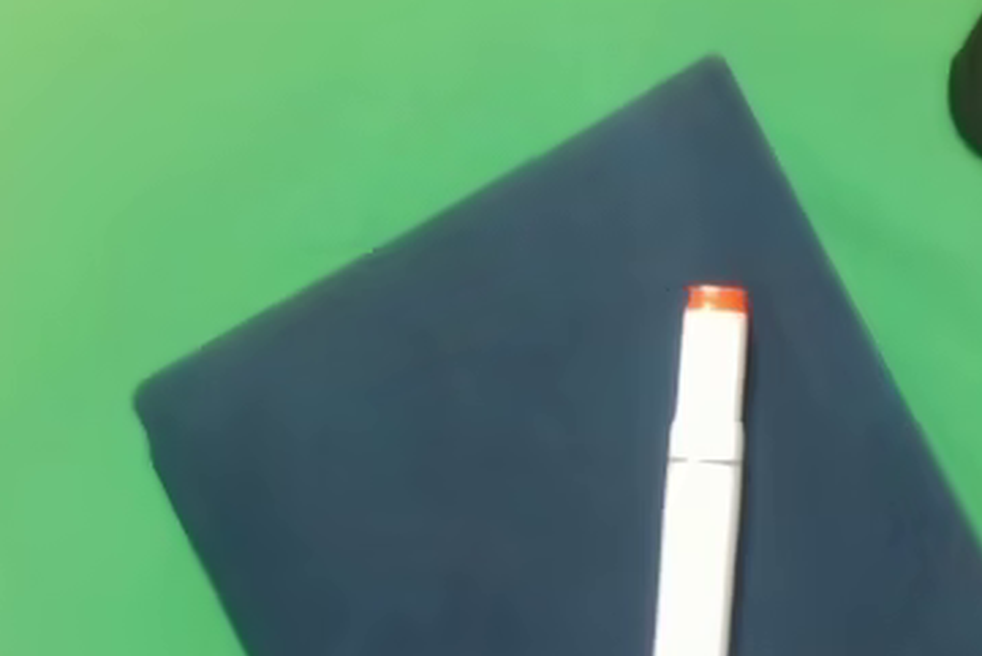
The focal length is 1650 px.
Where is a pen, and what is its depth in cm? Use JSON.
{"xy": [692, 649], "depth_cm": 37.1}
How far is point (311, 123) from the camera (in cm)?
39.5
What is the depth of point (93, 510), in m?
0.40
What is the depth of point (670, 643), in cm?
37.2
